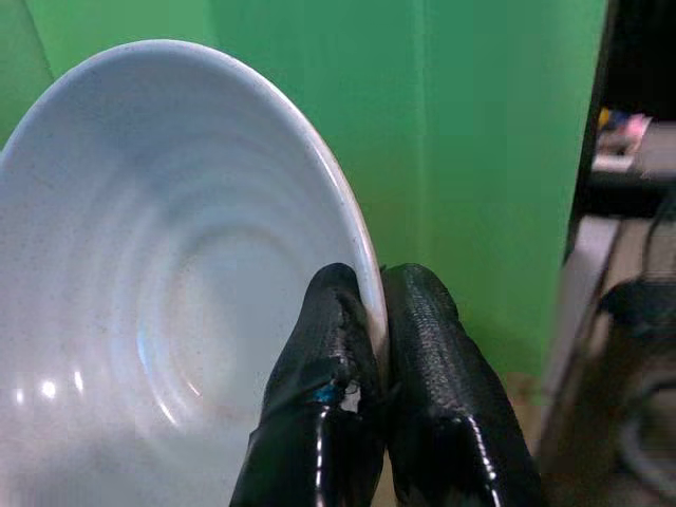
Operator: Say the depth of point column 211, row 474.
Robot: That's 14.4cm.
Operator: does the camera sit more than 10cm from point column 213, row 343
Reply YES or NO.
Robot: YES.
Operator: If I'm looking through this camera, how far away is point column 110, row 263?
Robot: Maybe 15.9cm.
